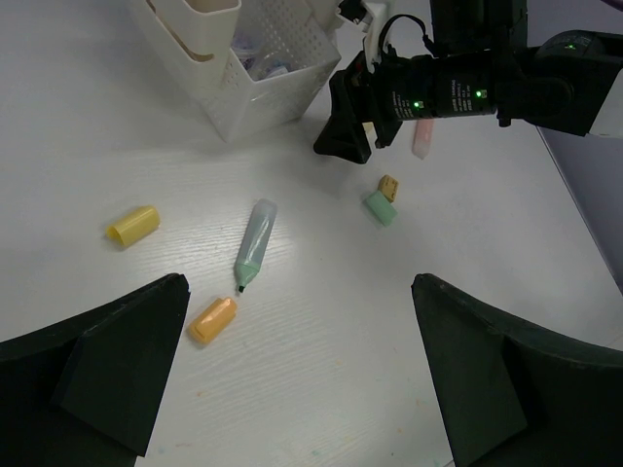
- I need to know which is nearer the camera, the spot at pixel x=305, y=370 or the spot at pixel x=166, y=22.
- The spot at pixel x=166, y=22.
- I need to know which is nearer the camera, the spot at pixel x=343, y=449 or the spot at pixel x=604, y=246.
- The spot at pixel x=343, y=449.
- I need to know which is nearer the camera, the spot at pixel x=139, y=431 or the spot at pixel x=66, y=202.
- The spot at pixel x=139, y=431.
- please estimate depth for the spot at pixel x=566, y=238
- 65.2 cm.
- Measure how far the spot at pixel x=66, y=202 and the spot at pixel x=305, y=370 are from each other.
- 26.7 cm.
